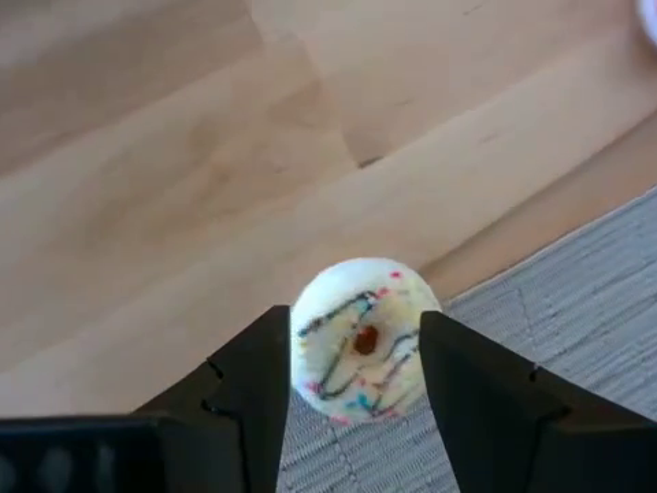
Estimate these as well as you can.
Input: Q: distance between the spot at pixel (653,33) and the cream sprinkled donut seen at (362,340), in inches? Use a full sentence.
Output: The straight-line distance between the spot at pixel (653,33) and the cream sprinkled donut seen at (362,340) is 5.5 inches.
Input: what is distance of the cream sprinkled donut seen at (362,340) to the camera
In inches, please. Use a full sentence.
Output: The cream sprinkled donut seen at (362,340) lies at roughly 4.8 inches from the camera.
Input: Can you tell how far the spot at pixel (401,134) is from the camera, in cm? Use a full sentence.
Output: Measured from the camera, the spot at pixel (401,134) is 14.3 centimetres away.
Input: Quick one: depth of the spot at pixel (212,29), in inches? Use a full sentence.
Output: In this image, the depth of the spot at pixel (212,29) is roughly 4.9 inches.
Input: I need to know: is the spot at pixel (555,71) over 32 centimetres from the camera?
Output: No.
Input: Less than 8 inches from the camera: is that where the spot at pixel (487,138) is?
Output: Yes.
